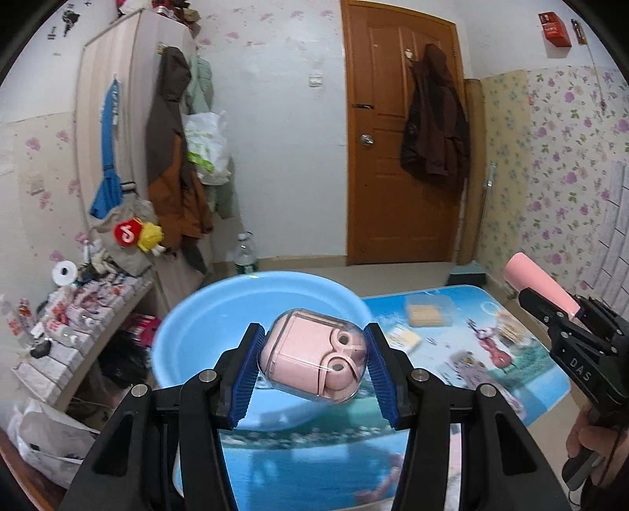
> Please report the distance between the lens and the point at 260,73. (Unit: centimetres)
Depth: 114.0 cm.
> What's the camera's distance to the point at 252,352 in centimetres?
Its depth is about 9.4 cm.
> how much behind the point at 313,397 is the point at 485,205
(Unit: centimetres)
The point at 485,205 is farther by 119.1 cm.
